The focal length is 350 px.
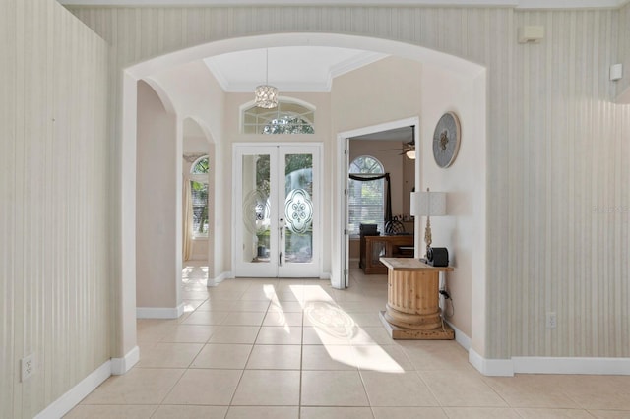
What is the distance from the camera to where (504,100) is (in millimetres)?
2797

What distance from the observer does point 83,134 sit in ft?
8.09

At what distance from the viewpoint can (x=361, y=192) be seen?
8805 mm

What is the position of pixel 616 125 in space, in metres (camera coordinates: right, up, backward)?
(2.41, 0.67, -2.79)

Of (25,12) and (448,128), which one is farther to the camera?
(448,128)

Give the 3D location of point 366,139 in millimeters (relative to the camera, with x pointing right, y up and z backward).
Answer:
(1297, 1767, -8773)

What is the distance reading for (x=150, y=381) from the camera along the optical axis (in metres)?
2.64

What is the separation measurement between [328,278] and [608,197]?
4.30 meters

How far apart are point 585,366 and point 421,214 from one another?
179 centimetres

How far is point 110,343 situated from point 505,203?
3324 mm

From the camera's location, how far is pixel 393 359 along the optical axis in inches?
120

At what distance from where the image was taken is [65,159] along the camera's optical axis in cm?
228

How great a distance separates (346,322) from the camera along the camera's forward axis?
4016 millimetres

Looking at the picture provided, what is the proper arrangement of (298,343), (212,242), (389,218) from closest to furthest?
(298,343)
(212,242)
(389,218)

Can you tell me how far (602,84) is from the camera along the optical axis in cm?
279

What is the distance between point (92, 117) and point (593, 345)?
14.0 feet

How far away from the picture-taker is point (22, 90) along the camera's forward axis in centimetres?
192

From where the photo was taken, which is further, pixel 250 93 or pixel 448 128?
pixel 250 93

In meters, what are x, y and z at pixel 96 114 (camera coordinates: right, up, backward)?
(-1.64, 0.72, -2.63)

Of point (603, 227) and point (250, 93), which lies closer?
point (603, 227)

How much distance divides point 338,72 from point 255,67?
4.37 feet

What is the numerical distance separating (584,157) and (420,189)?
1.85 meters

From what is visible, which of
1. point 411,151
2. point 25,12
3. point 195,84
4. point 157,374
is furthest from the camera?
point 411,151
